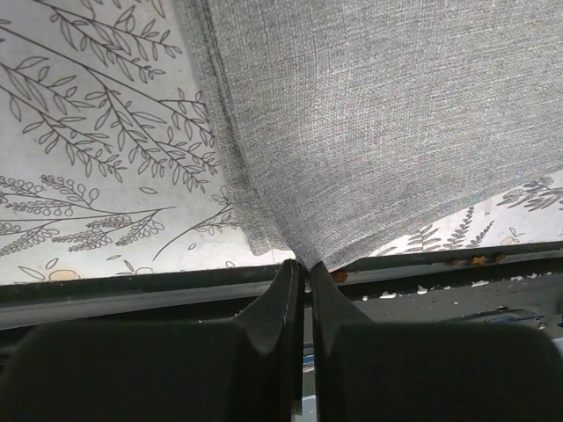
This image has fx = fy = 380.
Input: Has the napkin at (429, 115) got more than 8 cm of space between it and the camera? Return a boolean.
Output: True
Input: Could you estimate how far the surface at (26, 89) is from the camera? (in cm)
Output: 11 cm or so.
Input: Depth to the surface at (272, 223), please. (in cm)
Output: It's roughly 16 cm from the lens.
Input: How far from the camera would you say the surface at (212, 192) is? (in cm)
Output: Around 14 cm.
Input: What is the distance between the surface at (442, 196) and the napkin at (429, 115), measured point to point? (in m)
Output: roughly 0.05 m
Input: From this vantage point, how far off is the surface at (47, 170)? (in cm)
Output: I'd estimate 12 cm.
